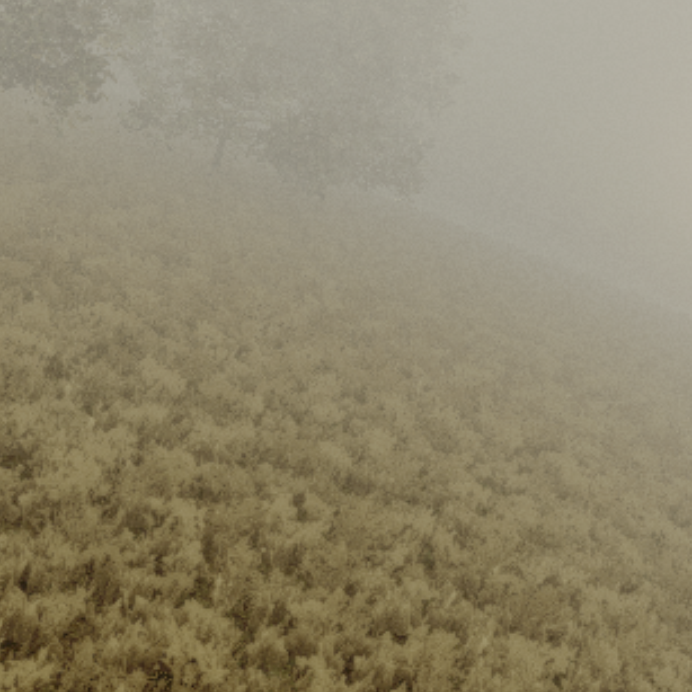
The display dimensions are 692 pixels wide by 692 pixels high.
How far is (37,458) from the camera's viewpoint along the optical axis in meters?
9.14

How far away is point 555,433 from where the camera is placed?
1461 cm

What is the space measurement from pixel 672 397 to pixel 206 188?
19554 mm

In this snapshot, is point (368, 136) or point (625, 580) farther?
point (368, 136)

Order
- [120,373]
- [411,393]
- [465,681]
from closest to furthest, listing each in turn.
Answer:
[465,681], [120,373], [411,393]

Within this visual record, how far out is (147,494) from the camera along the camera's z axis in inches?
355

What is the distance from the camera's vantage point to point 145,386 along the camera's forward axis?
1179cm

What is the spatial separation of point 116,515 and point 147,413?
2.30m

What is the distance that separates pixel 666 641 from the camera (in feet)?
30.9

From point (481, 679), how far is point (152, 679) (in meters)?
3.04

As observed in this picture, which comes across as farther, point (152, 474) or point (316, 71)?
point (316, 71)

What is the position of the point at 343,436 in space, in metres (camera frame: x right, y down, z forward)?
(0.06, 1.34, 11.76)

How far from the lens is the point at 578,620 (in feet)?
30.6

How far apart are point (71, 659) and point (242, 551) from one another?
5.33 feet

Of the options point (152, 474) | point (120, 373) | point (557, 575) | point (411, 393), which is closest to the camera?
point (152, 474)

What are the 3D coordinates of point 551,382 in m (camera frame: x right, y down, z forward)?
(5.28, 0.91, 18.11)

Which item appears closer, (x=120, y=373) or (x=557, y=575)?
(x=557, y=575)

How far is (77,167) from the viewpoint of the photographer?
82.9 feet

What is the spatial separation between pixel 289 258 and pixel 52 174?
7.24 meters

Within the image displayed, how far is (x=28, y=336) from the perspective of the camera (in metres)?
11.4

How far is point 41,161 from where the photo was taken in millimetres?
24485
